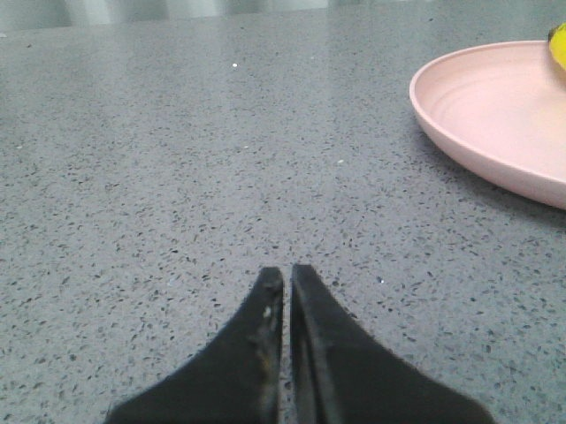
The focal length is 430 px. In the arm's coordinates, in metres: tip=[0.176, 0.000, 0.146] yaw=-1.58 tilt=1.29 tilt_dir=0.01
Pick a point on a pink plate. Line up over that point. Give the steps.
Pink plate: at (495, 116)
Spot straight below the gripper: (284, 398)
Gap right in the picture ~ 0.135 m
Gap up in the picture ~ 0.183 m
Picture right, in the arm's axes = (cos(yaw), sin(yaw)) = (cos(-1.58), sin(-1.58)) = (-0.009, -1.000)
Picture up, in the arm's axes = (-sin(yaw), cos(yaw)) = (1.000, -0.009)
Move = gap right * picture right + gap up * picture up = 0.135 * (-0.009, -1.000) + 0.183 * (1.000, -0.009) = (0.182, -0.137) m
New position = tip + move = (0.176, 0.000) + (0.182, -0.137) = (0.358, -0.137) m
Length of the move = sqrt(0.182**2 + (-0.137)**2) = 0.228 m
Already lined up (within 0.02 m)? 0.228 >= 0.02, so no
